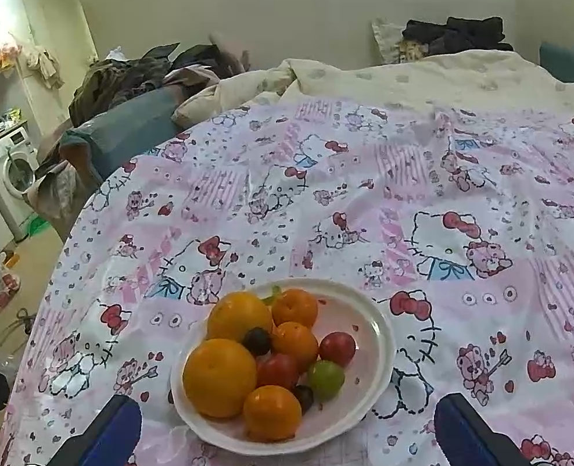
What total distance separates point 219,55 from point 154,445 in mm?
1402

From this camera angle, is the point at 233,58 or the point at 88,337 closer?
the point at 88,337

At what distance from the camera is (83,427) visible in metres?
0.261

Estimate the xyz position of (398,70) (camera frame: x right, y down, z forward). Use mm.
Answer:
(415, -638, 1230)

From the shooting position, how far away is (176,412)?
27.6cm

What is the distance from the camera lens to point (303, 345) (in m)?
0.284

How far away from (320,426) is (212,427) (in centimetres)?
8.5

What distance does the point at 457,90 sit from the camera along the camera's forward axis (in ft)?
3.271

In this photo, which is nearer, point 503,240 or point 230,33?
point 503,240

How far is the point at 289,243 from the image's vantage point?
436mm

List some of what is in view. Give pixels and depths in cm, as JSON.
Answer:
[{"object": "pink cartoon-print cloth", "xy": [506, 269], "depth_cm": 32.3}]

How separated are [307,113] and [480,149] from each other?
0.388 metres

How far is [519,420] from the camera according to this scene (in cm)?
20.4

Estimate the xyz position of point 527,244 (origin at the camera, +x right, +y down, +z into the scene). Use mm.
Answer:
(262, 1, 329)

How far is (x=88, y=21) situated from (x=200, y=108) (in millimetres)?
1211

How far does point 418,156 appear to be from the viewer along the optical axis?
561mm

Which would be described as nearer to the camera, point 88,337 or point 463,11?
point 88,337

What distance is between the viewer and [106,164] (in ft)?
1.904
